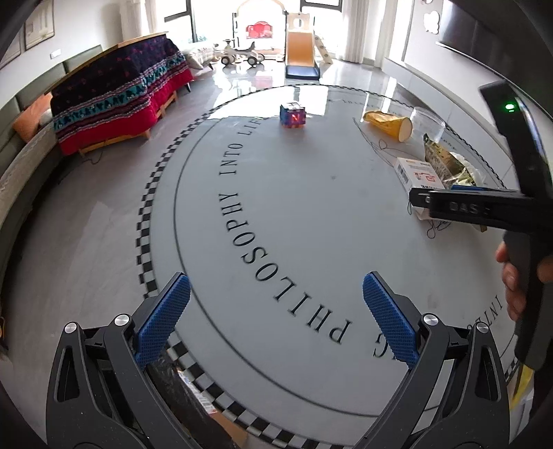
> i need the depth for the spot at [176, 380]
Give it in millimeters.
Looks like 135 mm.
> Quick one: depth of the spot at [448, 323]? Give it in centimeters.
That's 16.2 cm.
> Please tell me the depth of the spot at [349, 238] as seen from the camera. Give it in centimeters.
The depth is 22.9 cm.
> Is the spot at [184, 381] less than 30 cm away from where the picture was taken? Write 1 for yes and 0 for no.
1
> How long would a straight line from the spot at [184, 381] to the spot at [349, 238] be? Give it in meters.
0.224 m or so.
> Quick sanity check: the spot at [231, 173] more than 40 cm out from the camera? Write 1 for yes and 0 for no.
0
